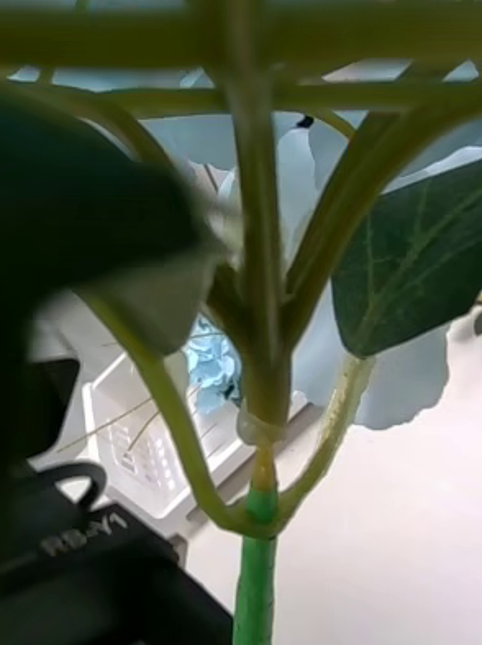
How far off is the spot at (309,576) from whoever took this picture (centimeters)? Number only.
58.5
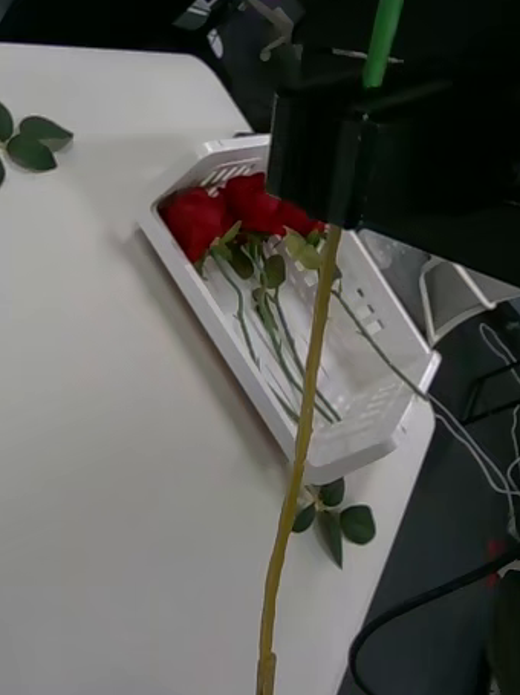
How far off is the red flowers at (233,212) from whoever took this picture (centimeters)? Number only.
66.6
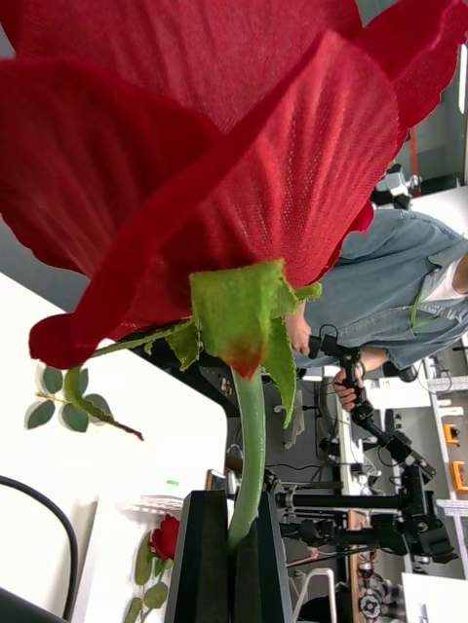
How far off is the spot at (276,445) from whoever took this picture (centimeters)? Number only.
338.3
